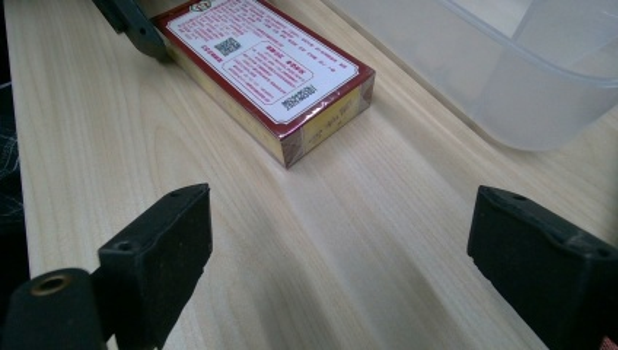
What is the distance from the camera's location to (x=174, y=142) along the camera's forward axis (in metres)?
0.161

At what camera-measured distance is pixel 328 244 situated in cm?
12.9

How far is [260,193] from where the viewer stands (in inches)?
5.62

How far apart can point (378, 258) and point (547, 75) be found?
0.288ft

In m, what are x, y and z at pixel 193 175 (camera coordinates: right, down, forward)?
(-0.055, 0.000, 0.150)

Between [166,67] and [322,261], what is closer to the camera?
[322,261]

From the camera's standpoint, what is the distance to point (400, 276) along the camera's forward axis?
12.1 centimetres

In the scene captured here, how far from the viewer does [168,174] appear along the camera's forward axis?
151 mm

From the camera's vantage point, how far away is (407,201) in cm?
13.7

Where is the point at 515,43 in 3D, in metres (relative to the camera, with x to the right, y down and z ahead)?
(0.073, -0.047, 0.111)

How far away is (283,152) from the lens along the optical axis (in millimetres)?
136

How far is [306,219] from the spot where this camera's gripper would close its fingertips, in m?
0.027

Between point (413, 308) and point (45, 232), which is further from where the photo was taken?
point (45, 232)

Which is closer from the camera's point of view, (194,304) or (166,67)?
(194,304)

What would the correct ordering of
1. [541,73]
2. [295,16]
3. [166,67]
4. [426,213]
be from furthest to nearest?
[295,16], [166,67], [426,213], [541,73]

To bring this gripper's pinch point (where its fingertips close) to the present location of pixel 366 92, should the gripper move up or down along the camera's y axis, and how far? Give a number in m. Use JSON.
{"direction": "up", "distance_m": 0.046}

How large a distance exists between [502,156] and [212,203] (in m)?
0.135

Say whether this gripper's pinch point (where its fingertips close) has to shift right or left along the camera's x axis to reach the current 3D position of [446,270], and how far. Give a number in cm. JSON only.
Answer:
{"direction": "right", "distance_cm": 4.4}

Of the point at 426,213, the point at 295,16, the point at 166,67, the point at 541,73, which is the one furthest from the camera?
the point at 295,16

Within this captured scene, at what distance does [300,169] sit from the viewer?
148 millimetres

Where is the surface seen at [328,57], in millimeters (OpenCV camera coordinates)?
(10, -56, 151)

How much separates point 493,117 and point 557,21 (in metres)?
0.110

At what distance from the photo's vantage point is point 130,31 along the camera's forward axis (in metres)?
0.161

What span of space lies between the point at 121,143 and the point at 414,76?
0.159 metres

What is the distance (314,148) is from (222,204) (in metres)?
0.050

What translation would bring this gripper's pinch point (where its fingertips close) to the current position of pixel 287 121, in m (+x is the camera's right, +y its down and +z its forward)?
(-0.017, -0.029, 0.021)

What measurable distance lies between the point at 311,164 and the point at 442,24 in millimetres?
83
